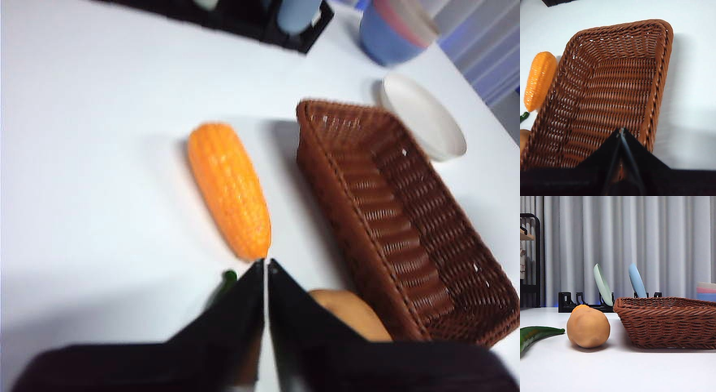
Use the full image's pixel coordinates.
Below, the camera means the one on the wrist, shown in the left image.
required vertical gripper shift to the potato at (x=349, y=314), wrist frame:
10.8 cm down
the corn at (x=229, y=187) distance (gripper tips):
18.8 cm
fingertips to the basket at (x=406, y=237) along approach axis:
28.9 cm
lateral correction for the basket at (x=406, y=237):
Right
